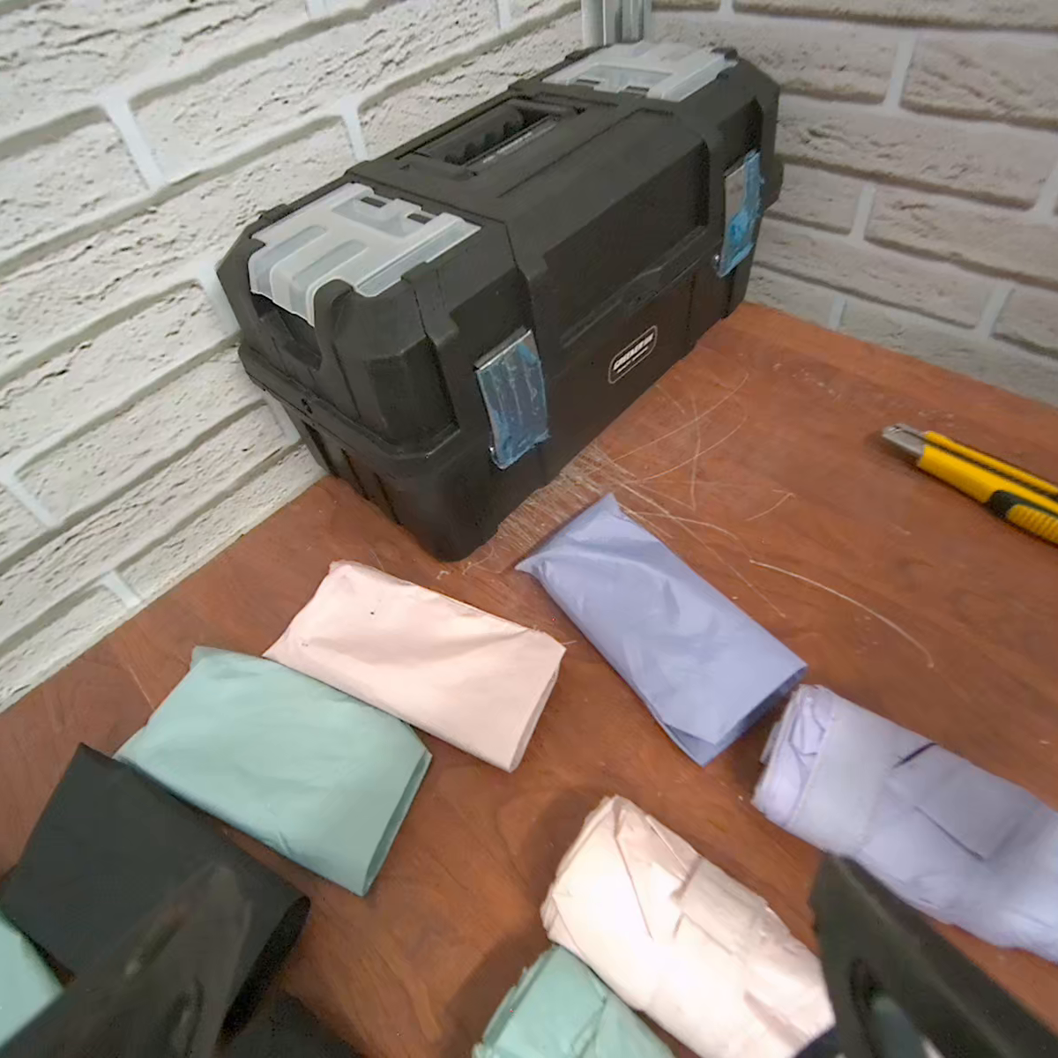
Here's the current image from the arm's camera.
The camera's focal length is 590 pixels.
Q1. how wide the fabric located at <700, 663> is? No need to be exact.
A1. 7 cm

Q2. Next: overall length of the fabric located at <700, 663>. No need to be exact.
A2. 17 cm

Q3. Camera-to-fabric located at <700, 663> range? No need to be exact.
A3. 33 cm

